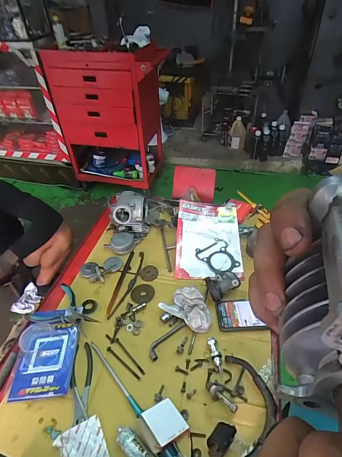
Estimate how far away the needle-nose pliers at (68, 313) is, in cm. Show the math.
Opposite edges: (33, 313), (98, 322)
Actual size across the line of sight ~ 16.0 cm
Size in the image = sqrt((98 - 33)**2 + (322 - 313)**2) = 66 px
Focal length ~ 290 px
Depth = focal length * actual size / size in the image = 290 * 16.0 / 66 = 70.3 cm
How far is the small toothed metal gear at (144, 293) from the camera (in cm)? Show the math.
Opposite edges: (130, 294), (154, 293)
Actual size across the line of sight ~ 6.5 cm
Size in the image = sqrt((154 - 130)**2 + (294 - 293)**2) = 24 px
Depth = focal length * actual size / size in the image = 290 * 6.5 / 24 = 78.5 cm
